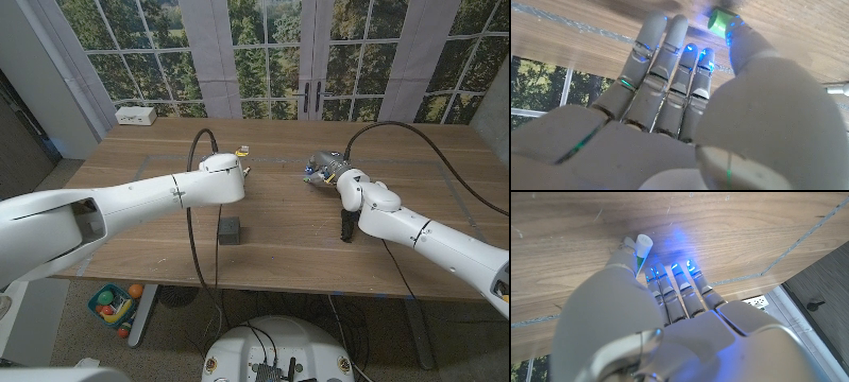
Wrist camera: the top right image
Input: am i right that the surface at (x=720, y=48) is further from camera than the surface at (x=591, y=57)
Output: No
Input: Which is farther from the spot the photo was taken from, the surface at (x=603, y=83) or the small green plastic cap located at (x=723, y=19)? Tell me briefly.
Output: That's the surface at (x=603, y=83).
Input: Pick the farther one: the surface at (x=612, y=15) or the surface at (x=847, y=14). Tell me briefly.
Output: Probably the surface at (x=612, y=15).
